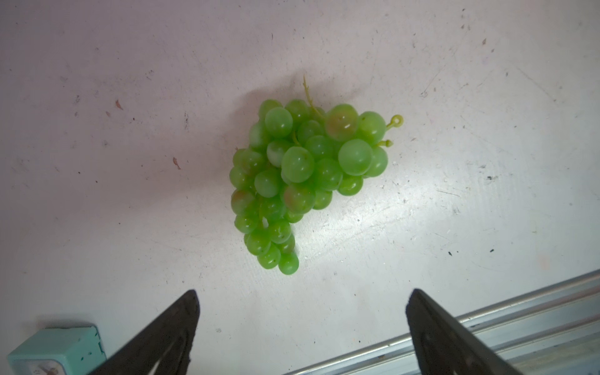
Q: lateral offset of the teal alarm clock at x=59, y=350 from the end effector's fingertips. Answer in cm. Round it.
Best guess: 22 centimetres to the left.
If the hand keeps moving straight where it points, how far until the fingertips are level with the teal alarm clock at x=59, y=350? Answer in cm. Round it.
5 centimetres in the pointing direction.
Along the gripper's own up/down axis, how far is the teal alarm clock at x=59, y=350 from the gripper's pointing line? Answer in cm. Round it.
Target offset 13 centimetres down.
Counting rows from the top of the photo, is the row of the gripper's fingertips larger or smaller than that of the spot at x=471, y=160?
The row number is larger for the gripper's fingertips.
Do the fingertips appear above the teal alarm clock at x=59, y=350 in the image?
Yes.
